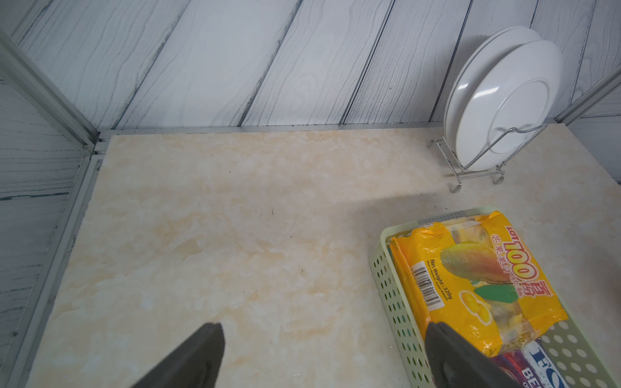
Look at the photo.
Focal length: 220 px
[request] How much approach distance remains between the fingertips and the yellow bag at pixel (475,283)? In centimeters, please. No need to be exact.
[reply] about 12 cm
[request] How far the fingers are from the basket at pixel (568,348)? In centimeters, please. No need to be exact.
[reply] about 37 cm
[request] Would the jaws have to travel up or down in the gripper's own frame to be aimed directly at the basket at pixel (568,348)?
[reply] down
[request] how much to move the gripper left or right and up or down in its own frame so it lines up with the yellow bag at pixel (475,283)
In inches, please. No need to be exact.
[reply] right 7 in, down 4 in
